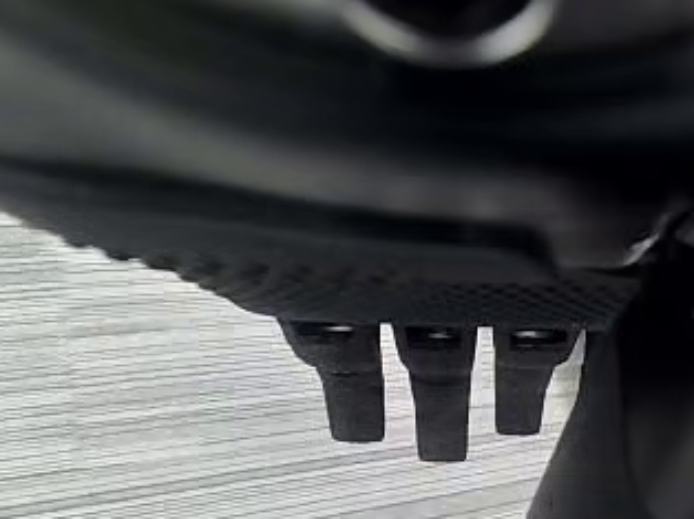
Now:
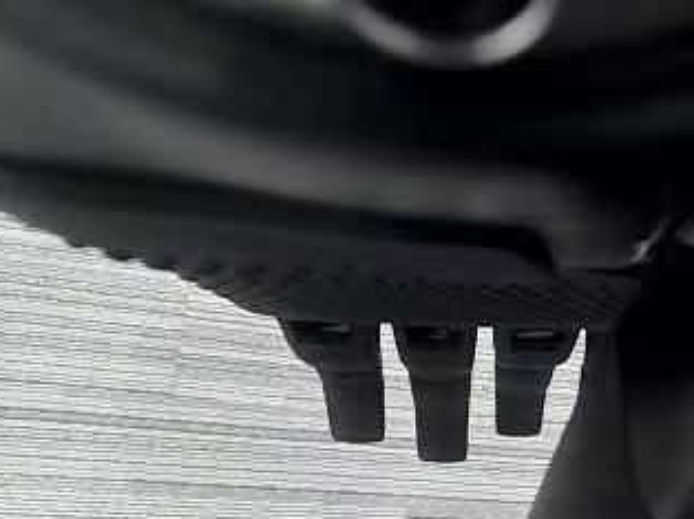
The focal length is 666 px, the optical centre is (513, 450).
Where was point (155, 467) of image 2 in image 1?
out of view
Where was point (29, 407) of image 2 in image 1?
out of view
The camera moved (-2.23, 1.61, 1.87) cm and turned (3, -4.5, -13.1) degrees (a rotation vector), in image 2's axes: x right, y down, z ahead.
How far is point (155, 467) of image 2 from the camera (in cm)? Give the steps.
In image 1: out of view, so can't triangulate
Depth ≈ 56.0 cm
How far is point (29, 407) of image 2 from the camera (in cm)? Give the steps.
In image 1: out of view, so can't triangulate
Depth ≈ 55.0 cm
